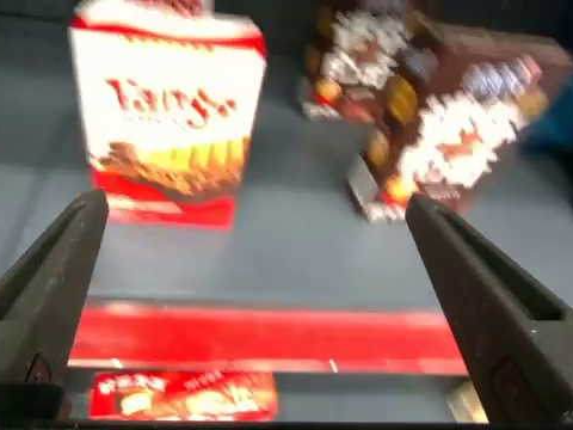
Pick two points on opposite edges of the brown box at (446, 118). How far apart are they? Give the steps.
Real size ≈ 10.5 cm
Endpoints: (394, 77), (499, 159)
Size in the image = √((499 − 394)² + (159 − 77)²) = 133 px
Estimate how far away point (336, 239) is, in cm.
32.3
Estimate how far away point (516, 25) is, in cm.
44.8
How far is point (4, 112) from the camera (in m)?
0.374
